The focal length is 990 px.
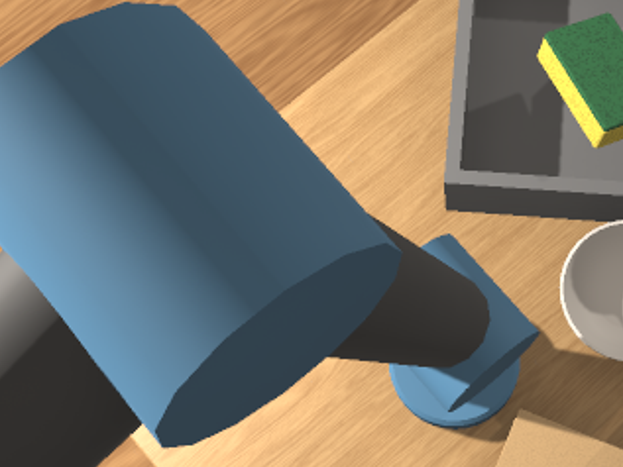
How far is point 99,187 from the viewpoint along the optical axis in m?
0.265

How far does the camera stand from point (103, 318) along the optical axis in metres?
0.267

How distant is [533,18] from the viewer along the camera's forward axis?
3.176ft

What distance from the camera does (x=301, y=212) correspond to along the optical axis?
0.263 metres

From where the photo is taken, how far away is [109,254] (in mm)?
263
